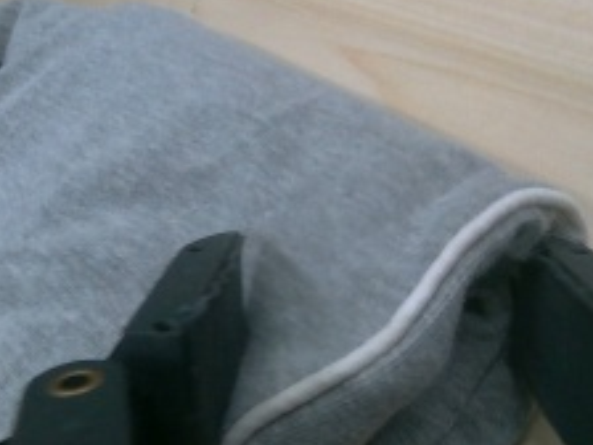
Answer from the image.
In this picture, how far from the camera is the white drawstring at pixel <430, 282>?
Approximately 4 in

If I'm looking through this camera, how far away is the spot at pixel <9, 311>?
Approximately 5 in

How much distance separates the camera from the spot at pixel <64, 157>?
Approximately 7 in

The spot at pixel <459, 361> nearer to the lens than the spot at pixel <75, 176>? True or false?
True

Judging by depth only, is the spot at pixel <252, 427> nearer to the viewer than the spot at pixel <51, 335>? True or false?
True

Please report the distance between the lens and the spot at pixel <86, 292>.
Approximately 5 in

